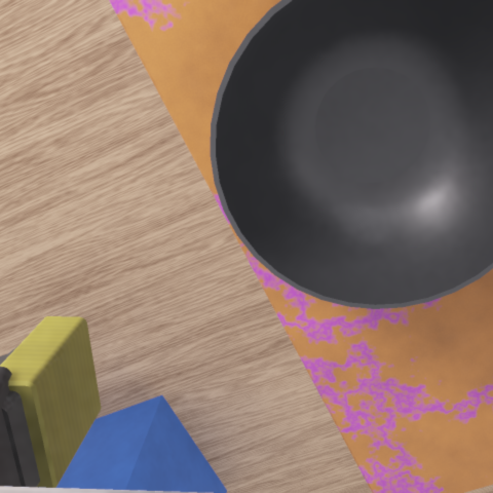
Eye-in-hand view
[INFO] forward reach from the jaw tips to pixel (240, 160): 0.231 meters
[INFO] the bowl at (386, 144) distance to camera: 0.364 meters
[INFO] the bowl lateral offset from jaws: right 0.032 meters
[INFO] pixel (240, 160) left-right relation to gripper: left
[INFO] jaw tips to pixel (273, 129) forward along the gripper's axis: 0.258 meters
